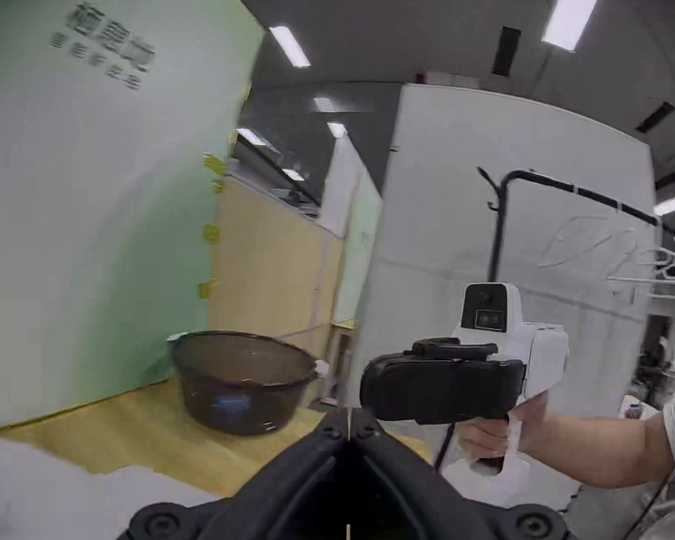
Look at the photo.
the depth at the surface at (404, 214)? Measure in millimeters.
966mm
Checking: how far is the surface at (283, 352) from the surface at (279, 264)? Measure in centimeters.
61cm
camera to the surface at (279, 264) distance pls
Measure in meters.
1.29m
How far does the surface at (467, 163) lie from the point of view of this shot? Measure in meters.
0.90m
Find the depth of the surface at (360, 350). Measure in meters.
0.97m
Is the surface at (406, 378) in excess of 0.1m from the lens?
yep
